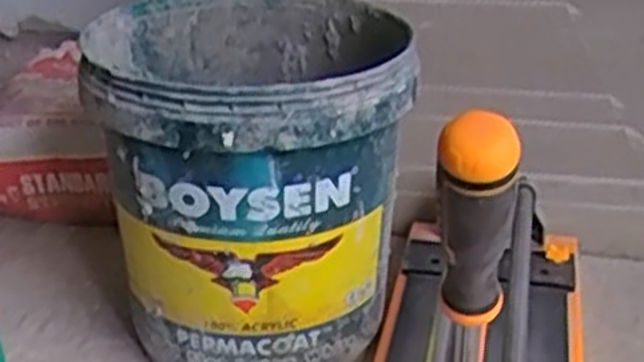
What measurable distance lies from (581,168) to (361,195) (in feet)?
1.470

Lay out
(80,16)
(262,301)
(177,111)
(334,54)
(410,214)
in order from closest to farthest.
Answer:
(177,111)
(262,301)
(334,54)
(410,214)
(80,16)

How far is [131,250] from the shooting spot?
853mm

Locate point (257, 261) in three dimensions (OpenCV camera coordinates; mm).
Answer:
(-55, 68, 796)

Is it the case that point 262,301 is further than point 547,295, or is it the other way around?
point 547,295

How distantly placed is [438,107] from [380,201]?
0.825 feet

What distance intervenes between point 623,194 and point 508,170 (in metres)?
0.786

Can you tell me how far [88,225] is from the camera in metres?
1.126

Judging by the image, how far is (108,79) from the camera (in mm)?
756

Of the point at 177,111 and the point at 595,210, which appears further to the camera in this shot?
the point at 595,210

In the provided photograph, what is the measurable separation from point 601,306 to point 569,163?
0.730 feet

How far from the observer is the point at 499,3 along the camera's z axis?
1064 millimetres

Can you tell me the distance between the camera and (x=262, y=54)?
0.987 meters

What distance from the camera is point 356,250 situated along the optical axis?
2.749ft

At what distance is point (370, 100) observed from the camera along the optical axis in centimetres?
75.1

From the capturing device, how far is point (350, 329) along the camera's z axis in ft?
2.882

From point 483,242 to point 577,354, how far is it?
20.89 inches

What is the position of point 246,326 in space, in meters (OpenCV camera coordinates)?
(-0.067, 0.129, 0.836)

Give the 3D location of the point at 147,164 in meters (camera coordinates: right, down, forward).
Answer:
(-0.144, -0.013, 0.780)

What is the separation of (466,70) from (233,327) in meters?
0.450

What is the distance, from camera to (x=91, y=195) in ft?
3.700

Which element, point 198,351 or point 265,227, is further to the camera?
point 198,351

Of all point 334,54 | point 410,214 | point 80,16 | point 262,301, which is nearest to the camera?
point 262,301
